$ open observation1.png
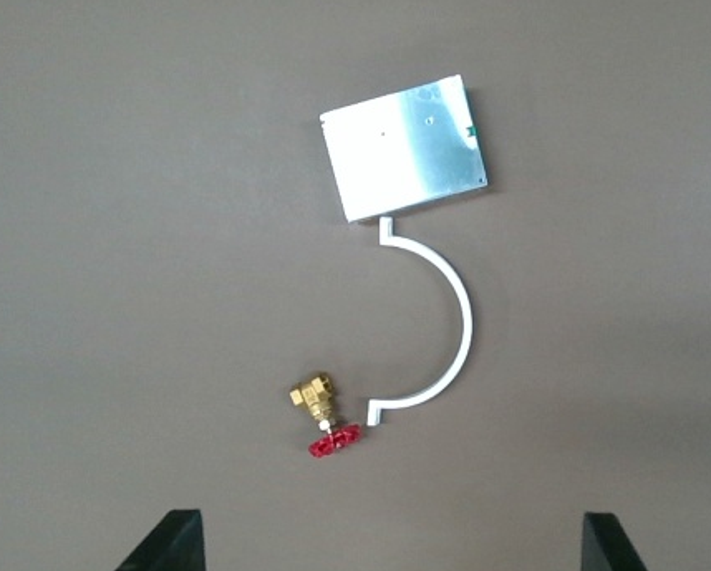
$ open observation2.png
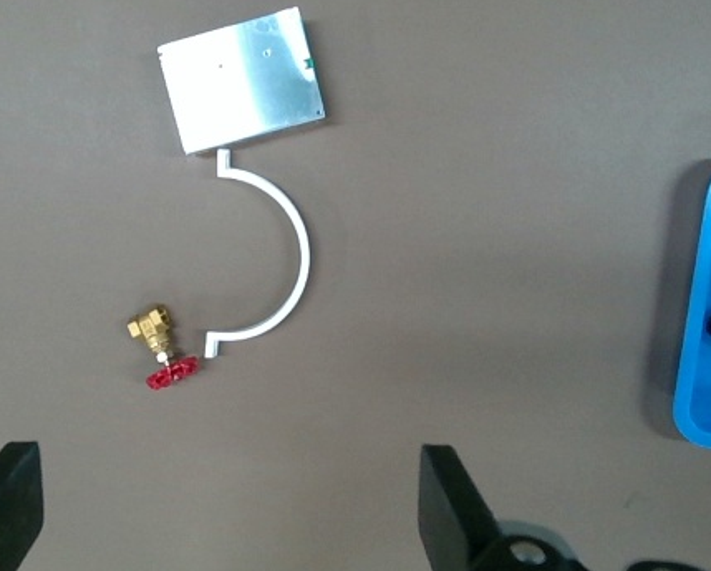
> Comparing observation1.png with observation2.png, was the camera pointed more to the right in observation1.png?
No
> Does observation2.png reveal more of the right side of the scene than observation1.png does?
Yes
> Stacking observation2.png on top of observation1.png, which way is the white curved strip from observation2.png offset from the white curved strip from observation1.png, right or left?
Left
